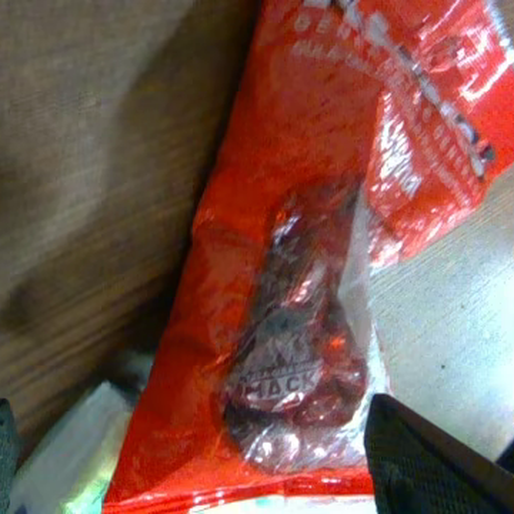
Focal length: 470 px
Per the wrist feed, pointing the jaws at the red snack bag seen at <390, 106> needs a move up.
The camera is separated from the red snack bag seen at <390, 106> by 0.111 meters.
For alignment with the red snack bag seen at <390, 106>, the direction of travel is right.
